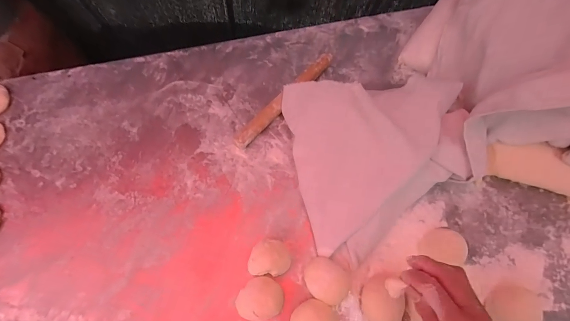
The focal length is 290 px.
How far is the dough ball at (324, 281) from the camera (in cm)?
42.4
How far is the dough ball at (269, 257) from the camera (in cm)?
43.0
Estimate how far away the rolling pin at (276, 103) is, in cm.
54.7
